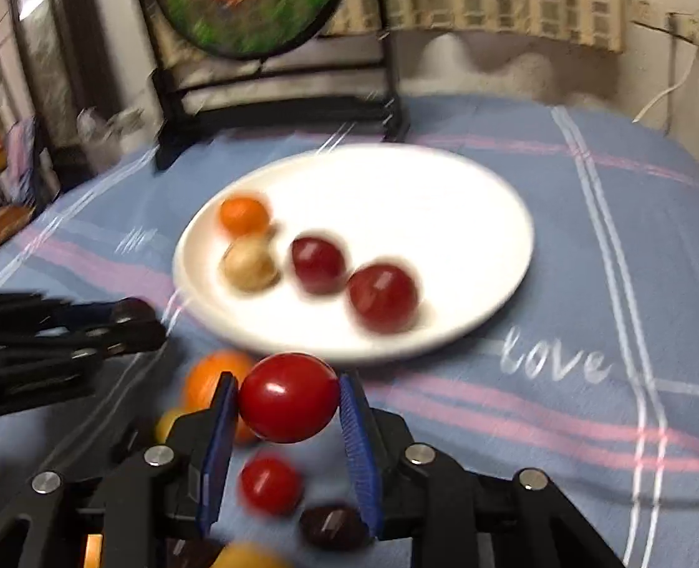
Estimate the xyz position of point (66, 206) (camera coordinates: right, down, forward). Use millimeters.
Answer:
(-398, -114, 430)

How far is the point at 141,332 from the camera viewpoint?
0.613ft

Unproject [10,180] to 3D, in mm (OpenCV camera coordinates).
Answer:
(-1750, -566, 1375)

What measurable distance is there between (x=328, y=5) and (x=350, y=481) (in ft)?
1.505

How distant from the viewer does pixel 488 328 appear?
0.216m

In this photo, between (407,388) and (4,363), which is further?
(407,388)

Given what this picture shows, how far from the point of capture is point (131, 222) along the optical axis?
1.231 ft

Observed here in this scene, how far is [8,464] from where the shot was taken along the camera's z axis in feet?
0.509

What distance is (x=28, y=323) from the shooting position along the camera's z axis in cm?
15.9

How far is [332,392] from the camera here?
12.1 cm

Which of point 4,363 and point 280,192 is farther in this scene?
point 280,192

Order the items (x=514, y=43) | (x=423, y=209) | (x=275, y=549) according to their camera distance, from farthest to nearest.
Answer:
1. (x=514, y=43)
2. (x=423, y=209)
3. (x=275, y=549)

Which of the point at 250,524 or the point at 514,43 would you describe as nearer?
the point at 250,524

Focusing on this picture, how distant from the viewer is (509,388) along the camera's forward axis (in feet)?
0.604

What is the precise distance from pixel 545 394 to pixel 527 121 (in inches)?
15.74

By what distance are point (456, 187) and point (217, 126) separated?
38.1 centimetres

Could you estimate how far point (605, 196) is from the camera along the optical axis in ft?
0.973

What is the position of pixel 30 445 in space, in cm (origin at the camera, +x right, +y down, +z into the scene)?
(-20.4, 10.8, 16.9)

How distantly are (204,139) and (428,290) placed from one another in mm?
476

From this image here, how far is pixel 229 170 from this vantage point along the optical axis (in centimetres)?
43.8

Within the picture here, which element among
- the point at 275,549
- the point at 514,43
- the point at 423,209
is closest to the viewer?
the point at 275,549

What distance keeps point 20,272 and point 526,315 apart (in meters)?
0.508

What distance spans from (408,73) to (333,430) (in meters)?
1.060
